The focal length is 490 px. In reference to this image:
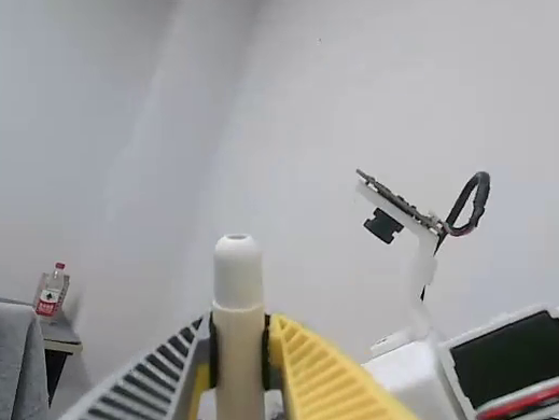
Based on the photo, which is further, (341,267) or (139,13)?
(139,13)

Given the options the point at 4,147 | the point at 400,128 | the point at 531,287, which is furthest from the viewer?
the point at 4,147

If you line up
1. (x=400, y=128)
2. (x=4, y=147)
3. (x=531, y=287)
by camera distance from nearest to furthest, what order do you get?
(x=531, y=287) → (x=400, y=128) → (x=4, y=147)

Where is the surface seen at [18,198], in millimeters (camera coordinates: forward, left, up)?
(1943, 1053, 46)

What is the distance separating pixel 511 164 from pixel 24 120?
1799 mm

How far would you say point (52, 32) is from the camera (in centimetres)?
196.4

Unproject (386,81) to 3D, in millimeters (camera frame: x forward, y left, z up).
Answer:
(1232, -267, 323)

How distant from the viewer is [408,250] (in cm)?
102.6

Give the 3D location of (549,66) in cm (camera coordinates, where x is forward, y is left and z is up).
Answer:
(90.5, -48.9, 26.1)

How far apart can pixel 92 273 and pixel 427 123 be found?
1.50 m

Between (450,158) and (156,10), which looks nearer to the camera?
(450,158)

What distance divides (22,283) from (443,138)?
1.67 meters

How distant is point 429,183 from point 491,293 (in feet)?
0.88

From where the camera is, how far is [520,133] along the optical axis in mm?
910

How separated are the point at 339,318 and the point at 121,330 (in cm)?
110.9

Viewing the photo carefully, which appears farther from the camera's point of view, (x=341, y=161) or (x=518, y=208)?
(x=341, y=161)

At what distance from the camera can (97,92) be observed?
6.674ft

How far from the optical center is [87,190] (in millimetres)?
2011

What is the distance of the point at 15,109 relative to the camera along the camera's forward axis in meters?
1.92

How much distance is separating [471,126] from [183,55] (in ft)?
4.57

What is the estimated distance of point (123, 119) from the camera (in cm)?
206.0

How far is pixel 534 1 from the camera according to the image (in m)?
0.97

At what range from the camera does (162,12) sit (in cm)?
210.6
